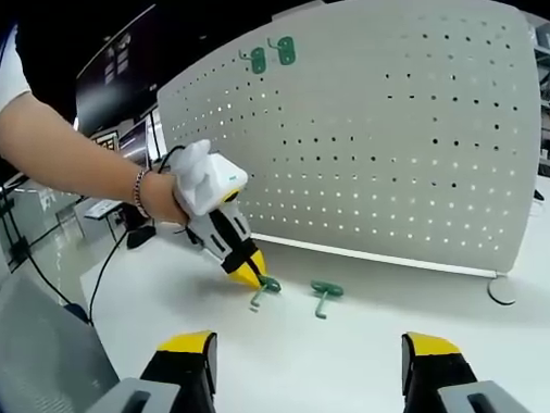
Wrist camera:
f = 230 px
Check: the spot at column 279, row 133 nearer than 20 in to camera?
Yes.
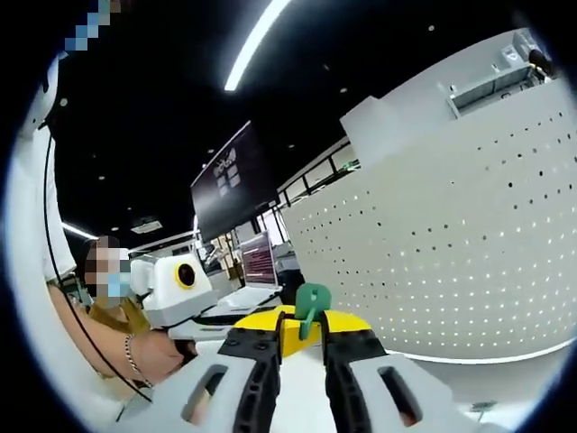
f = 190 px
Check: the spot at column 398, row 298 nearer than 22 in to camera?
Yes.
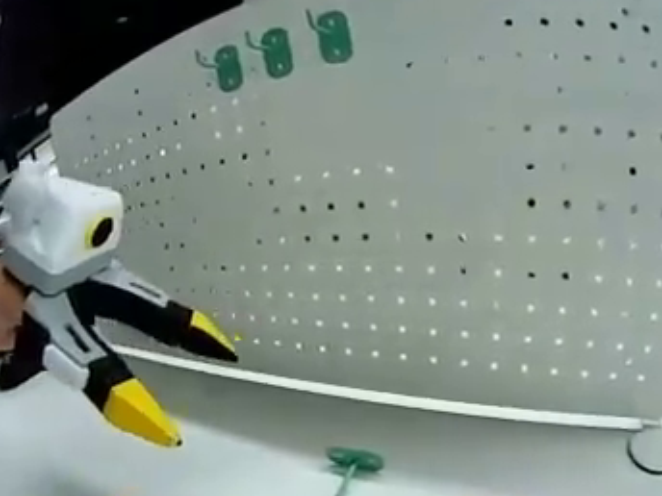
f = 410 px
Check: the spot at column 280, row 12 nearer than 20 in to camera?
Yes.
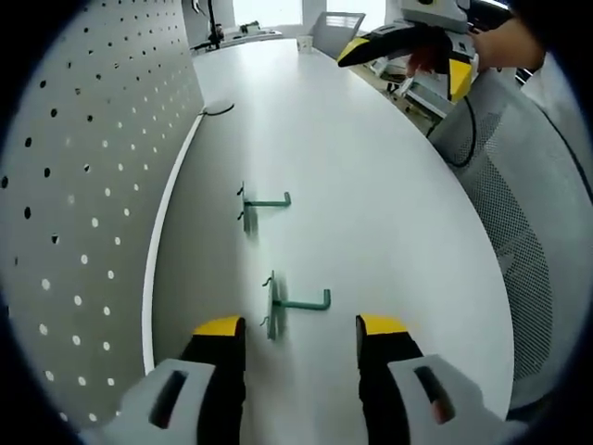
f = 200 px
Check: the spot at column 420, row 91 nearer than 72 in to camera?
Yes.
